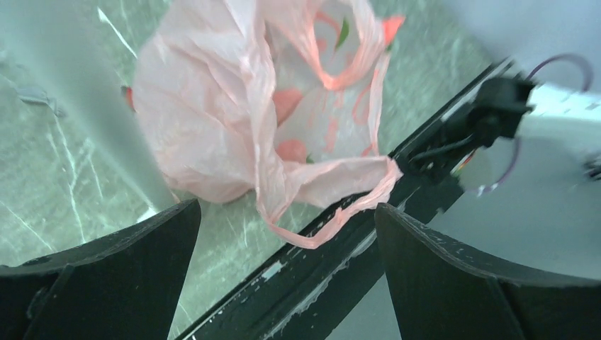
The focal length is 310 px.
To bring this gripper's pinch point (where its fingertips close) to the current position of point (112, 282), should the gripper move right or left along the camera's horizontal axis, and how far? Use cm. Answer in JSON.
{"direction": "left", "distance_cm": 4.4}

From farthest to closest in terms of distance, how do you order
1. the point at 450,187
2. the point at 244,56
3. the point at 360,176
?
1. the point at 450,187
2. the point at 360,176
3. the point at 244,56

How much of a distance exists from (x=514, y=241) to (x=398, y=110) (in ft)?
1.011

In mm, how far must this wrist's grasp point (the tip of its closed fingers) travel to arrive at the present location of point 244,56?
157

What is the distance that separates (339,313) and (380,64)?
328mm

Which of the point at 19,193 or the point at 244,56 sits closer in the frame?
the point at 244,56

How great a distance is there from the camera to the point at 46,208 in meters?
0.352

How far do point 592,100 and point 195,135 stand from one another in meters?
0.495

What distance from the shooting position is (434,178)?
0.515m

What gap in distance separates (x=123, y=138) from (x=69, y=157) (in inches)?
11.67

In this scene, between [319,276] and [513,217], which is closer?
[319,276]

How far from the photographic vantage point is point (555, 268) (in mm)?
541

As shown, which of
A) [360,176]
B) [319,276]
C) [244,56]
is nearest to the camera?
[244,56]

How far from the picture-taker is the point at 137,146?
170mm

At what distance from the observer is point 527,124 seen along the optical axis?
0.414 m

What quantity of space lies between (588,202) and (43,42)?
2.786ft

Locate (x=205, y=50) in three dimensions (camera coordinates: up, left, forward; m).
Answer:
(0.112, 0.087, 0.280)

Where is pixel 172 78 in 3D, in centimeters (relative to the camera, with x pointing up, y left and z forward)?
(9.8, 13.4, 32.0)

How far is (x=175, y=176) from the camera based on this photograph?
1.016 ft

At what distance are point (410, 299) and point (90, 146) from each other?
0.419 metres

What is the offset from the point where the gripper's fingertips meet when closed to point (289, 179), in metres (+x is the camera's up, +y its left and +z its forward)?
(0.010, 0.004, 0.163)

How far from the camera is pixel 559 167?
0.618 m

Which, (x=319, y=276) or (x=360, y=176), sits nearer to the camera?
(x=360, y=176)

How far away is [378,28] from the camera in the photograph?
1.147 feet

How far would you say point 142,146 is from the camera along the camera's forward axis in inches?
6.91

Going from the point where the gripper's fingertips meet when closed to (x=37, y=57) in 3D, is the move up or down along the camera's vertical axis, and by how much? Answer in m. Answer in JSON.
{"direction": "up", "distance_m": 0.052}

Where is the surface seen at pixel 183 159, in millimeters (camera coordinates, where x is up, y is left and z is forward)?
(13, 117, 308)
